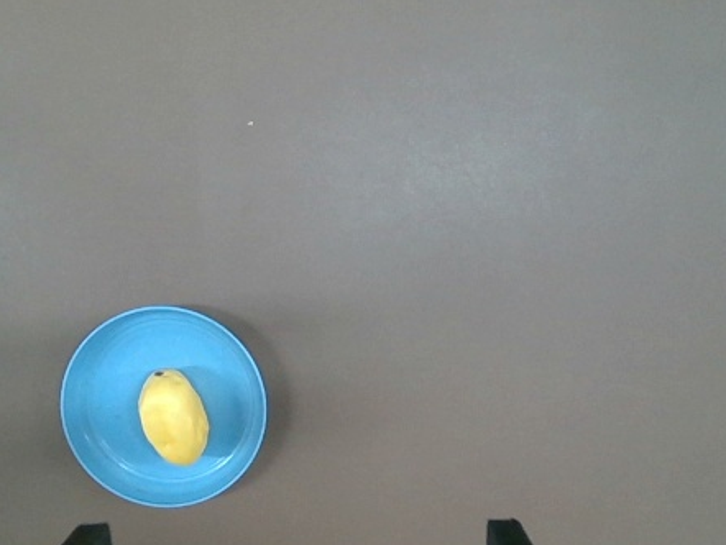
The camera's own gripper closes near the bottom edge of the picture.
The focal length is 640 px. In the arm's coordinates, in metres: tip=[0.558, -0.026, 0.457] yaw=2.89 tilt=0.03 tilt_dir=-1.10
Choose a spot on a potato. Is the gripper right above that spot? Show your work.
Potato: pixel (176, 417)
Where the gripper would land: (335, 317)
Offset right in the image ≈ -0.143 m
Offset up in the image ≈ -0.082 m
Image right, in the arm's axes = (cos(yaw), sin(yaw)) = (cos(2.89), sin(2.89)) = (-0.969, 0.249)
Image up, in the arm's axes = (-sin(yaw), cos(yaw)) = (-0.249, -0.969)
Move = offset right × image right + offset up × image up = -0.143 × (-0.969, 0.249) + (-0.082) × (-0.249, -0.969) = (0.159, 0.044) m
New position = tip + move = (0.558, -0.026) + (0.159, 0.044) = (0.717, 0.018) m
Length of the move = √(0.159² + 0.044²) = 0.165 m
Lined up (within 0.02 m)? 0.165 ≥ 0.02, so no
